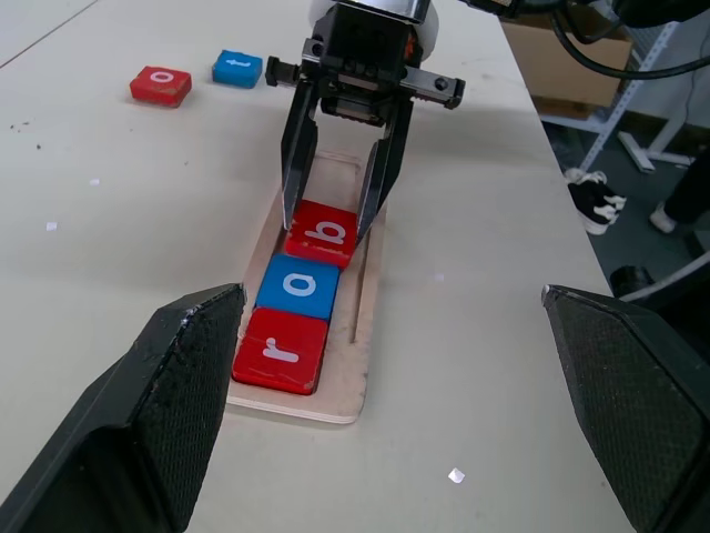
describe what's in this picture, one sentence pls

A black robot gripper reaches over a wooden tray holding red and blue letter tiles on a pale table, with two more tiles lying further back and another gripper's dark fingers in the foreground.

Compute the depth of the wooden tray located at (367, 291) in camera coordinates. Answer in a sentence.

In this image, the depth of the wooden tray located at (367, 291) is roughly 20.2 centimetres.

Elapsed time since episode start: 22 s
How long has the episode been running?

22 seconds

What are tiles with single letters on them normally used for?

They're normally used for spelling out words or learning letters.

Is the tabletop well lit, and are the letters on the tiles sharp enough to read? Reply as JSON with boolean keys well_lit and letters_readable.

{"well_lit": true, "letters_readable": true}

